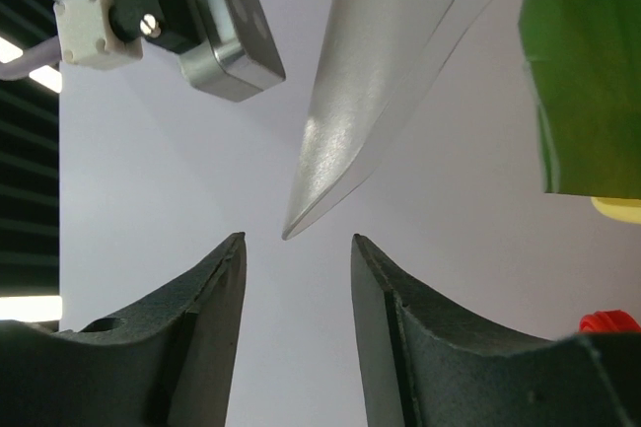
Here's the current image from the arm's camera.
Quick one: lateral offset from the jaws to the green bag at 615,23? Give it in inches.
right: 4.4
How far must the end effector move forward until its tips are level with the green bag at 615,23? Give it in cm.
6.1
